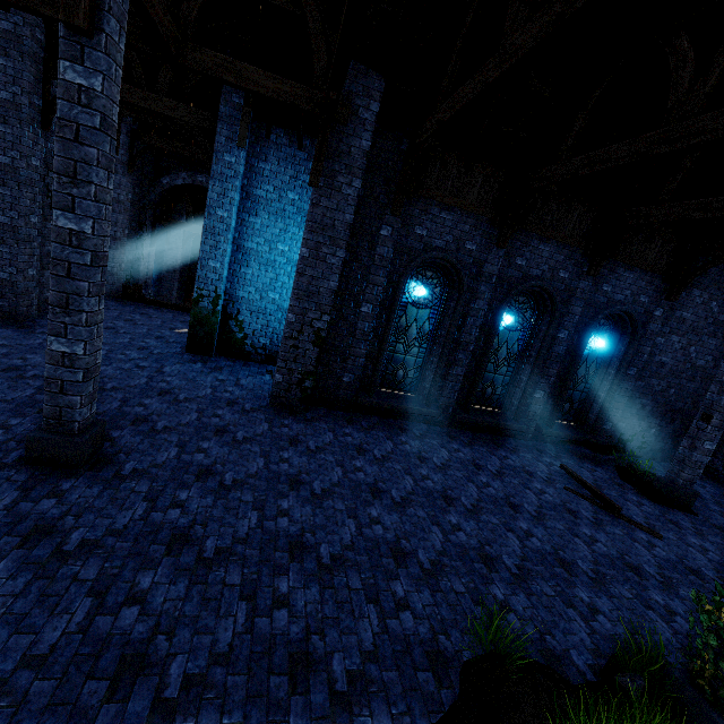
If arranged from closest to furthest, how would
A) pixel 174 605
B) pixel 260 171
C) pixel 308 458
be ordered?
pixel 174 605, pixel 308 458, pixel 260 171

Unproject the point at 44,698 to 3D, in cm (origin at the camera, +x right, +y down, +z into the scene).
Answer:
(-250, 265, 285)

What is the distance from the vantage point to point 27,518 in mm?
4344

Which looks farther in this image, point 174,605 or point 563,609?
point 563,609

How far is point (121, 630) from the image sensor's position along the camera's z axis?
3443 millimetres

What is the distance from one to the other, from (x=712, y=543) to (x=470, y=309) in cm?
758

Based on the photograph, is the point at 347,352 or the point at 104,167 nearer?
the point at 104,167

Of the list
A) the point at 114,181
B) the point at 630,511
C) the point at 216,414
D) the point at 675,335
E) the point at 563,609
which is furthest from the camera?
the point at 114,181

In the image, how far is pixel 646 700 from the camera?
12.4 feet

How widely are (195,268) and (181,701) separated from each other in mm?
28648

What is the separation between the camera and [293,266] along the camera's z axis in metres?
11.7

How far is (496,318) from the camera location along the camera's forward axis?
10.1 metres

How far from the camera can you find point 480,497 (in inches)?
295

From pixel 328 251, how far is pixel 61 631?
7405 mm

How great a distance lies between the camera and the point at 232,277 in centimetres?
1141

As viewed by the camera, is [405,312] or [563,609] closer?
[563,609]

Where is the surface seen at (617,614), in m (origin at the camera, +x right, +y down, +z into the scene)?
(3.71, 3.68, 5.27)

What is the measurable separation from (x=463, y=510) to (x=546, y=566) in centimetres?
154

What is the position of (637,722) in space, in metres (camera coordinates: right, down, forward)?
(2.72, 3.56, 3.57)

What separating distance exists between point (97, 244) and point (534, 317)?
10.6m

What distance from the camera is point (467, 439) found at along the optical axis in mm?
10430

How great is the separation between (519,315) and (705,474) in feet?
30.9

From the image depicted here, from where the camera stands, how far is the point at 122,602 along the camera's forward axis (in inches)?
145
